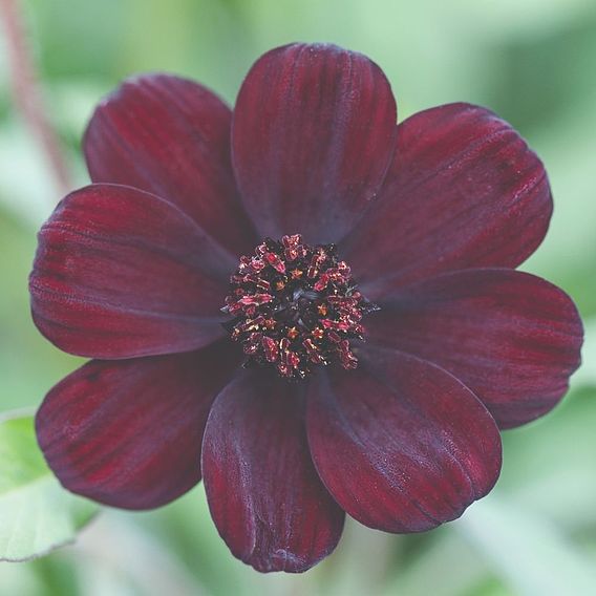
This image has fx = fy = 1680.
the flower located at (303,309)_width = 4.0 cm
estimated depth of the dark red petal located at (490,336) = 12.7 cm
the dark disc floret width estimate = 1.1 cm
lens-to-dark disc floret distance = 13.1 cm
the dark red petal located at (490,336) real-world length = 1.5 cm
